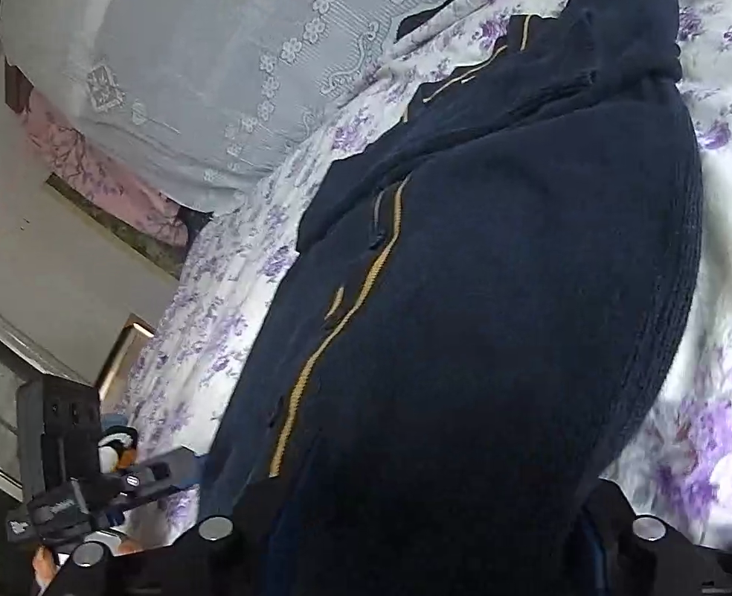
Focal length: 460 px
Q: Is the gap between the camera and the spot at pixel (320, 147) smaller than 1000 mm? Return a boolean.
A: True
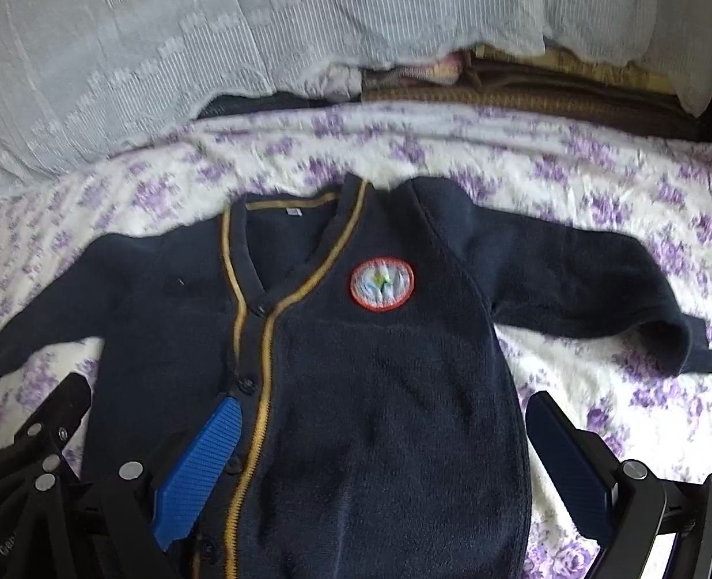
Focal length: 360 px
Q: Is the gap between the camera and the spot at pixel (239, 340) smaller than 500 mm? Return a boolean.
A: True
